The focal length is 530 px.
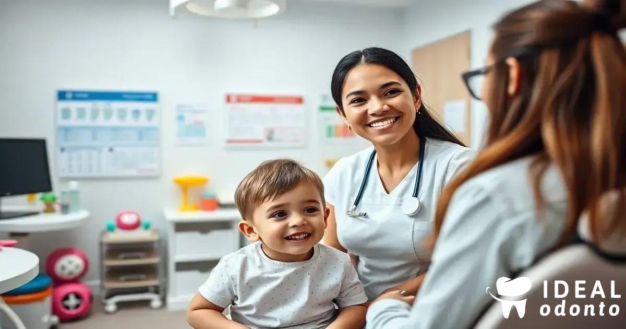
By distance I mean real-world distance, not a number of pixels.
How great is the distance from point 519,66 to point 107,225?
3446mm

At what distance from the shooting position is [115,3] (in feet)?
12.8

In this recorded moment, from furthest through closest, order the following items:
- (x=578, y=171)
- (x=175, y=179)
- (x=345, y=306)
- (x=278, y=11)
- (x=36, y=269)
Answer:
(x=175, y=179) > (x=278, y=11) > (x=36, y=269) > (x=345, y=306) > (x=578, y=171)

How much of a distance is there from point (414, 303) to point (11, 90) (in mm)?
3783

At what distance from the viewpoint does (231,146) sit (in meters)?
4.15

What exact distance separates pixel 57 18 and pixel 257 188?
3188 mm

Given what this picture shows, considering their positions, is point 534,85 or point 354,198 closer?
point 534,85

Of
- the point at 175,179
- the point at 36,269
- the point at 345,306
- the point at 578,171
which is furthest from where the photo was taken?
the point at 175,179

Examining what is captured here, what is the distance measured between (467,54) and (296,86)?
137 centimetres

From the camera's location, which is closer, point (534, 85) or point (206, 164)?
point (534, 85)

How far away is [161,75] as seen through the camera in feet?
13.1

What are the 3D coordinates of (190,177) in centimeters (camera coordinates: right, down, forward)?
(-92, 10, 402)

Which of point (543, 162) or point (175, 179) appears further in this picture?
point (175, 179)

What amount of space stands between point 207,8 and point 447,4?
1779 mm

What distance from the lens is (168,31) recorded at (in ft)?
13.1

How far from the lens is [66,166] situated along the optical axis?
3855 millimetres

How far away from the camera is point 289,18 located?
423 centimetres

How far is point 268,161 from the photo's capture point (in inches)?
55.8

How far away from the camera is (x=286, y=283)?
1317mm

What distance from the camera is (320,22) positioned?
14.1ft

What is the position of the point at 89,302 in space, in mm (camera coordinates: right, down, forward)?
(-1470, 907, 3508)

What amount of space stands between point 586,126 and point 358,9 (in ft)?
12.8

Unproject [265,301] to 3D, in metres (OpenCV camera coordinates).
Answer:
(-0.12, 0.34, 1.31)
